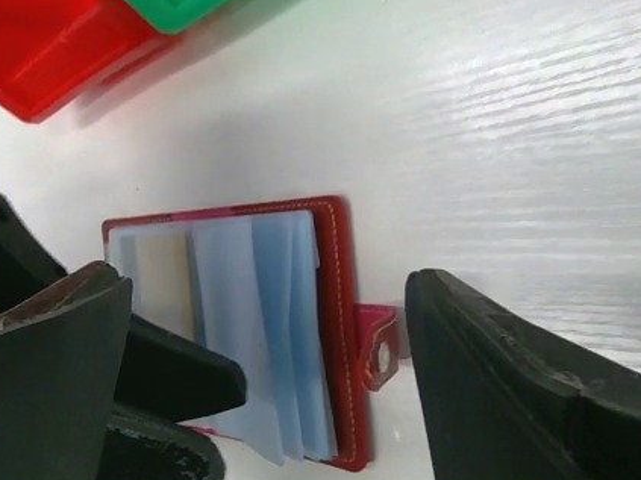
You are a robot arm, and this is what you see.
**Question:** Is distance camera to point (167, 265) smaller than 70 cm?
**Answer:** Yes.

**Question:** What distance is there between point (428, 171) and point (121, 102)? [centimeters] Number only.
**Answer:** 18

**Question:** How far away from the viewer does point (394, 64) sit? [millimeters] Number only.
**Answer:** 227

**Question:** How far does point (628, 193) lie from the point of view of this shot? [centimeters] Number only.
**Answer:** 19

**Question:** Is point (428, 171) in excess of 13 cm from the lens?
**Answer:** Yes.

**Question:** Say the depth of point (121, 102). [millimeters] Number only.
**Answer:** 327

